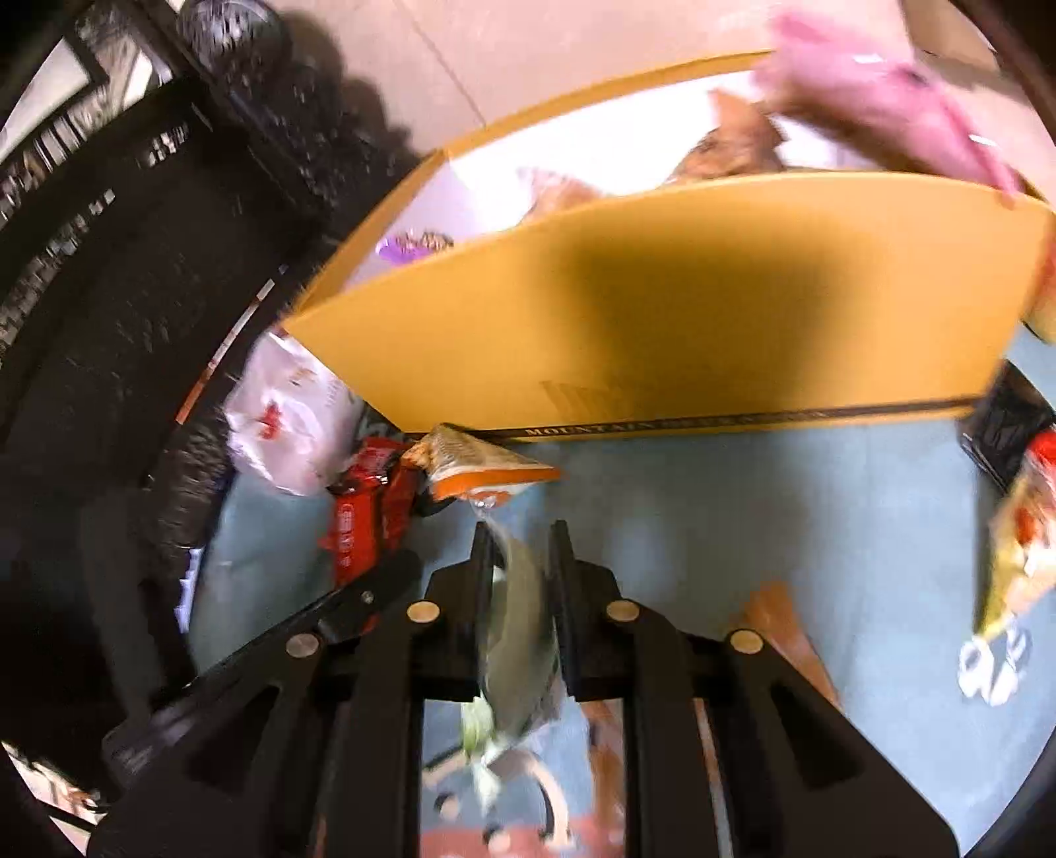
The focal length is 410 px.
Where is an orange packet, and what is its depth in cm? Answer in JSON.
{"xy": [476, 469], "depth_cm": 18.4}
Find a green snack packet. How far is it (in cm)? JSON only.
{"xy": [522, 634], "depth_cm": 10.1}
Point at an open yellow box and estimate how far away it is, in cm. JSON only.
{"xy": [659, 317], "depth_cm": 11.6}
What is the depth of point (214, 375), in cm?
31.5
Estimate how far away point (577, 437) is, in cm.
19.3
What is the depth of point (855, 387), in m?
0.113
